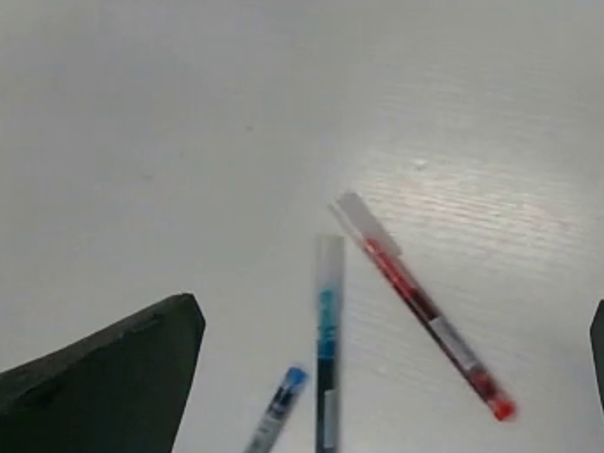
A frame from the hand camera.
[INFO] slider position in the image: Not in view.
